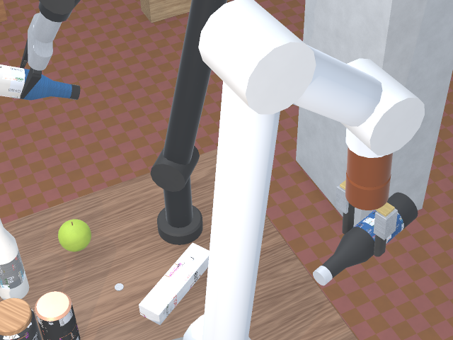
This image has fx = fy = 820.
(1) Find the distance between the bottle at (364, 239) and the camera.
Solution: 1.42 m
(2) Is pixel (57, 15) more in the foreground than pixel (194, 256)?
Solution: yes
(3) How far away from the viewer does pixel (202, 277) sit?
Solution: 1.66 m
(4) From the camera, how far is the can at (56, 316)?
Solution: 1.45 m
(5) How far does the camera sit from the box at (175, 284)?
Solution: 1.61 m
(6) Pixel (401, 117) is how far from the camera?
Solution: 1.19 m
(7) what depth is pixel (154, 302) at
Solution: 1.58 m
